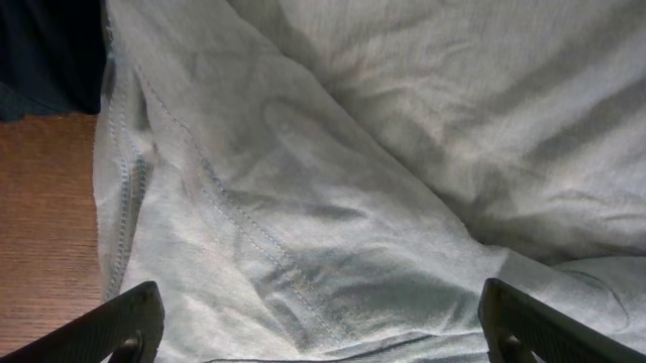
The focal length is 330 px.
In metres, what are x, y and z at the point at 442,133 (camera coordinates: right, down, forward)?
(0.047, -0.019, 0.129)

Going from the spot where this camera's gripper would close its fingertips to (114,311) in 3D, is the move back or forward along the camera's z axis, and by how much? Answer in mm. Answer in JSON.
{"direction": "back", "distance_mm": 21}

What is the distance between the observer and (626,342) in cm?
15.2

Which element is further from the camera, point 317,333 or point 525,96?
point 317,333

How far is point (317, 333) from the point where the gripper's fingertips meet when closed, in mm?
61

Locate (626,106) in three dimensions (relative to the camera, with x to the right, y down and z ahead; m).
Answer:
(0.119, -0.030, 0.128)

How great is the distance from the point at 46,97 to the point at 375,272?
136 mm

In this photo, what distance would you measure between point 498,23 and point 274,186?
4.06 inches

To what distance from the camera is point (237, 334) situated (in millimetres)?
150

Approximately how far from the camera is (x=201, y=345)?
0.499ft

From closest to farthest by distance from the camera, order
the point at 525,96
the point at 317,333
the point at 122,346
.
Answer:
the point at 122,346 → the point at 525,96 → the point at 317,333

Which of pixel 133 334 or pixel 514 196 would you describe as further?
pixel 514 196

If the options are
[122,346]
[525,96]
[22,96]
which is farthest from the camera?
[525,96]

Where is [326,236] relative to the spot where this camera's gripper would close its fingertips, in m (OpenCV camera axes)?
(0.002, -0.012, 0.038)

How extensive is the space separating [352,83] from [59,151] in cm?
12.1

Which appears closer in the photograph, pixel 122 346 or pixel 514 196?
pixel 122 346

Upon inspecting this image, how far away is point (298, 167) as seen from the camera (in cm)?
12.6

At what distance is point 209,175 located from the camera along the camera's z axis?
12.6 centimetres

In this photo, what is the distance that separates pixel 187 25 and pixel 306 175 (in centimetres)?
6.7

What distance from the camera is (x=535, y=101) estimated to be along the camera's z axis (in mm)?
126

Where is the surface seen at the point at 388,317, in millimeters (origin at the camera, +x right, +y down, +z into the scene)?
(28, 59, 143)

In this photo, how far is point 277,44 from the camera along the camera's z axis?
121mm

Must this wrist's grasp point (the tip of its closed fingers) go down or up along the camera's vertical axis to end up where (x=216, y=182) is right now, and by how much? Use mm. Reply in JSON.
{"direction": "up", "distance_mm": 34}

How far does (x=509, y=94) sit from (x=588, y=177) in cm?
5.0

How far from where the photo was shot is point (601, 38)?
0.397 feet

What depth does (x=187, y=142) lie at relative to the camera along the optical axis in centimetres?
12.4

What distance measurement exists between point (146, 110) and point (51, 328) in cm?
11.5
